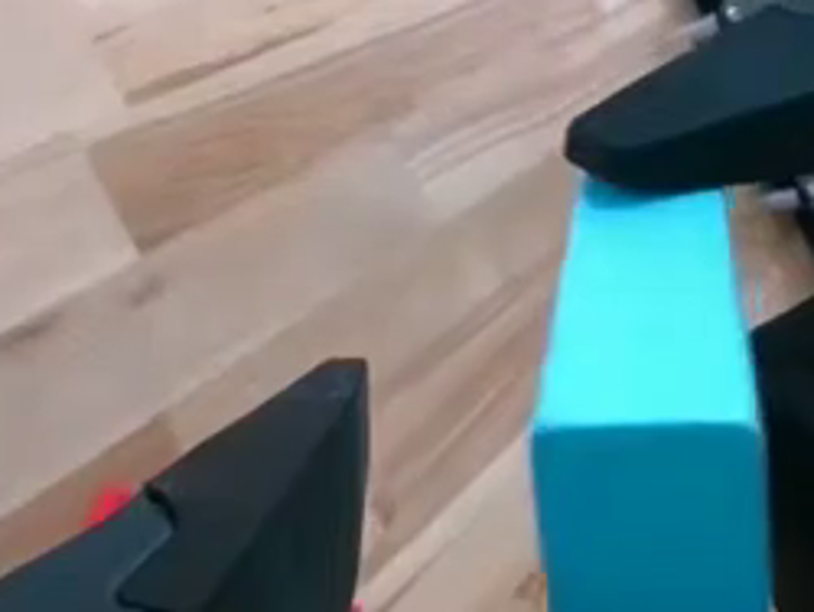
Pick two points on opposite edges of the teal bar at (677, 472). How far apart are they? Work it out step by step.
Actual span ≈ 1.8 cm
Opposite edges: (532, 476), (766, 471)
Apparent span = sqrt((766 - 532)^2 + (476 - 471)^2) = 234 px
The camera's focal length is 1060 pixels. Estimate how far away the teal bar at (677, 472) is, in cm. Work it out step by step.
Depth = focal length * actual span / apparent span = 1060 * 1.8 / 234 = 8.2 cm
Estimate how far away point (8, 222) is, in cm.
30.1
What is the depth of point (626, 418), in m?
0.079
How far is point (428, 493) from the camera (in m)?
0.381
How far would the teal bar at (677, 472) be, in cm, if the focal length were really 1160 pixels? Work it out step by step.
Depth = focal length * actual span / apparent span = 1160 * 1.8 / 234 = 8.9 cm
